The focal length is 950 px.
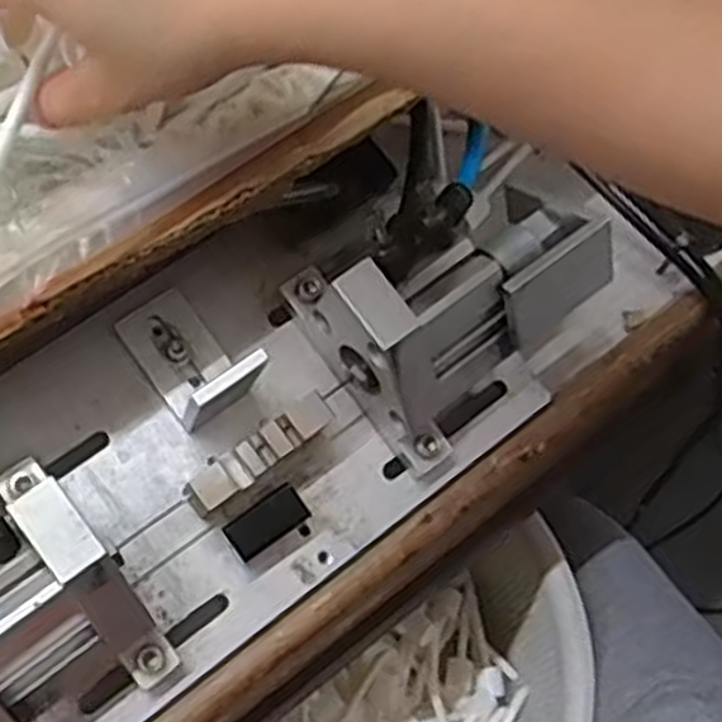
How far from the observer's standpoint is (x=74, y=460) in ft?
1.360

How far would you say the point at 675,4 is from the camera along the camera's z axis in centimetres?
28.2

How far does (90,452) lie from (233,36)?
0.673 ft

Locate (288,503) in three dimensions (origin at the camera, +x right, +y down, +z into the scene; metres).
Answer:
(-0.032, 0.063, 0.416)

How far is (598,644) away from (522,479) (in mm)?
200

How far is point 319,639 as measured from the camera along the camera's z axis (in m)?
0.446

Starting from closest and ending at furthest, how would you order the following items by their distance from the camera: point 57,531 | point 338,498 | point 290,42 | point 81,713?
point 290,42
point 57,531
point 81,713
point 338,498

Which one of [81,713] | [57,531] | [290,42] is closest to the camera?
[290,42]

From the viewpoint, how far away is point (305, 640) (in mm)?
431

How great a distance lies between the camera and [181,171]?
0.361 m

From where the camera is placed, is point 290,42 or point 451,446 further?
point 451,446

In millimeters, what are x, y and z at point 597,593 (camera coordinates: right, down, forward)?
(158, 157, 652)

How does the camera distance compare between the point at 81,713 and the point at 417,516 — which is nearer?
the point at 81,713

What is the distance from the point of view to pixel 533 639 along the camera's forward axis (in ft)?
2.179

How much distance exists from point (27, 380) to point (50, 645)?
0.125m

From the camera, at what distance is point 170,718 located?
1.320 feet

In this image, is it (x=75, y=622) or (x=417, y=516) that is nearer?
(x=75, y=622)

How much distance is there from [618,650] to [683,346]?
0.701ft

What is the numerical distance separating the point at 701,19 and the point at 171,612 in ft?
0.984

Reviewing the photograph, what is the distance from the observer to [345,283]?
0.393m

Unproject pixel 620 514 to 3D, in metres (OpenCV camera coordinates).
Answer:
(0.200, 0.120, 0.756)

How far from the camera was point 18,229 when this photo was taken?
33.1cm
